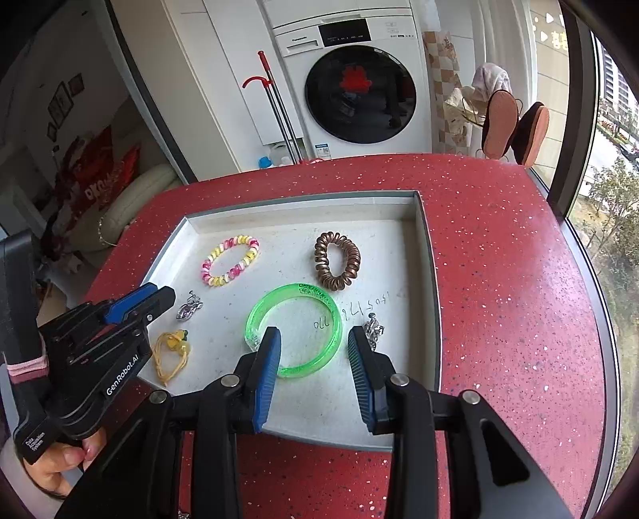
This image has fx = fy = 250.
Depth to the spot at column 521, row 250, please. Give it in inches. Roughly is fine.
I'd say 7 in.

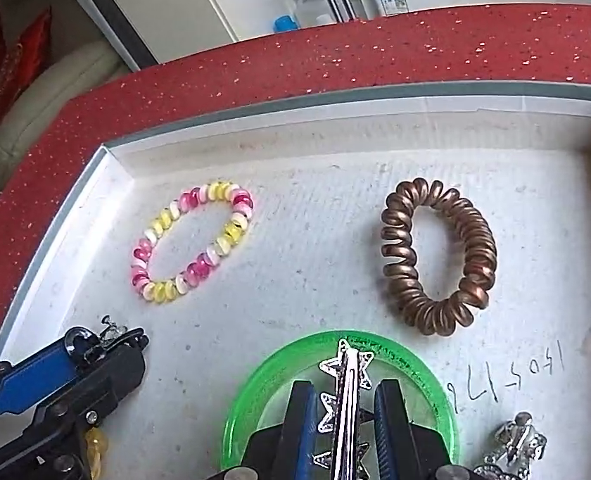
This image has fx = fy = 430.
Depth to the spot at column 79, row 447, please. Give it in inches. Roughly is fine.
I'd say 5 in.

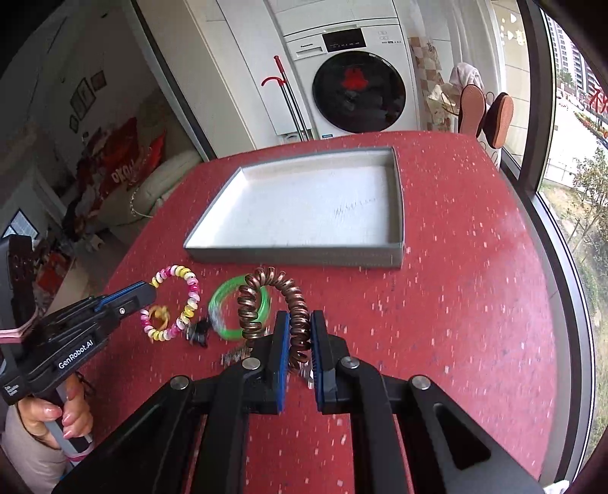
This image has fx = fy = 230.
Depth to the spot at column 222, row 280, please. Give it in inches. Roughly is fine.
I'd say 12 in.

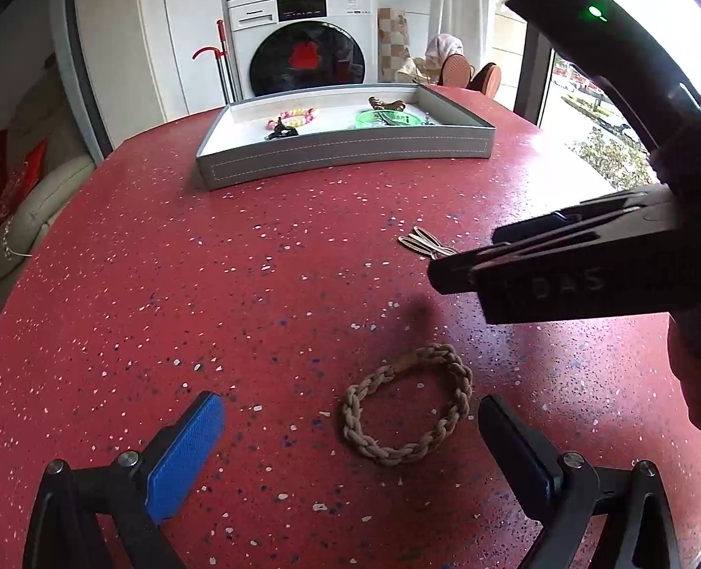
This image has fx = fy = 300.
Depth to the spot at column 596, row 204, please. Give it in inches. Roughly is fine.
I'd say 4 in.

